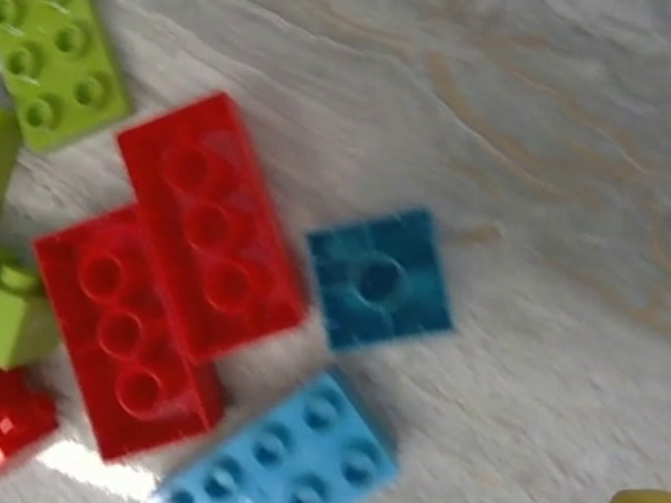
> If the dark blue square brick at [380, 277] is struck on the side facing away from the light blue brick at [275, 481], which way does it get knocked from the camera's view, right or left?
left
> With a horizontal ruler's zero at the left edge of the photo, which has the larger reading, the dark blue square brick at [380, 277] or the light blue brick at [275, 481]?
the dark blue square brick
